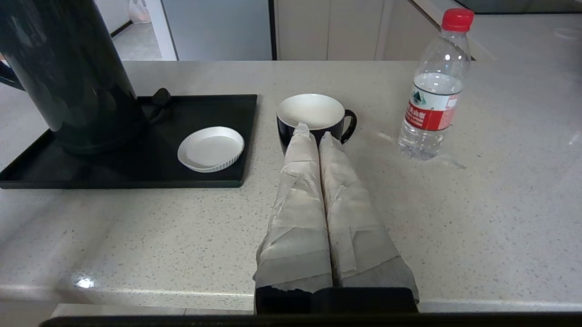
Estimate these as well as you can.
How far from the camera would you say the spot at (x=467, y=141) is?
47.5 centimeters
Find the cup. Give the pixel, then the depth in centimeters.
(x=311, y=111), 42.0 centimeters
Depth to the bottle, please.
36.9 centimeters
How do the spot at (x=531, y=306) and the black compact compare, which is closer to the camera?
I don't see any black compact in this image.
